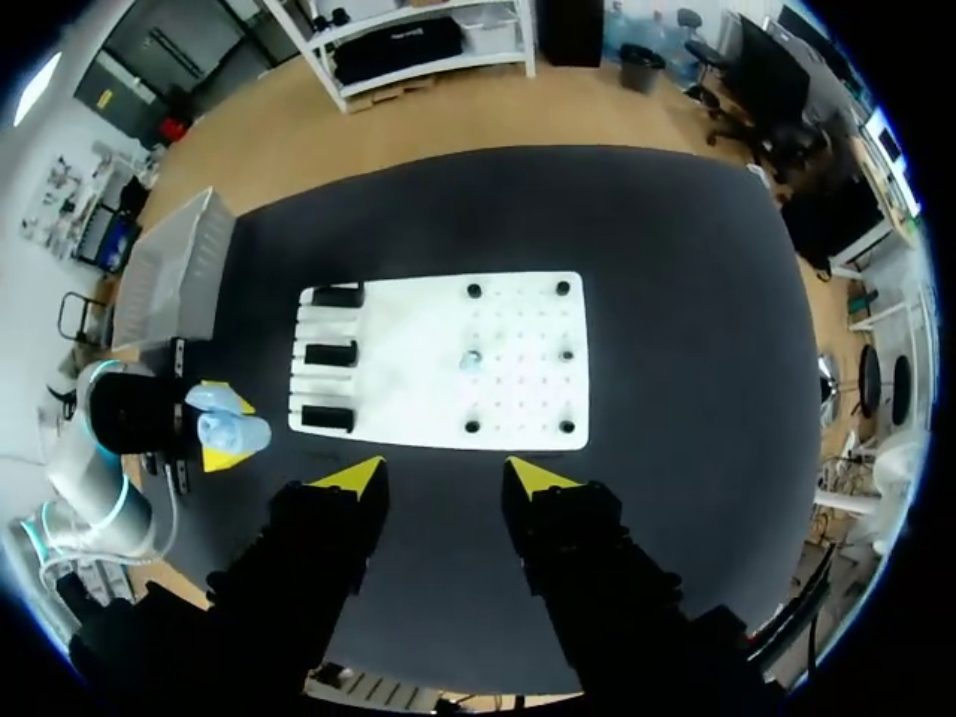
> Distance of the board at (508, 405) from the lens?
26.5 cm
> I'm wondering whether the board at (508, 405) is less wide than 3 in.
no
